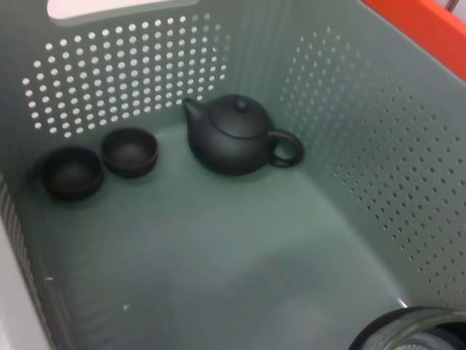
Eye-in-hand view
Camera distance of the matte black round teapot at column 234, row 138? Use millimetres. Its depth is about 376 mm.
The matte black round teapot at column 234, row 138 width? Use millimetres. Maybe 87 mm.
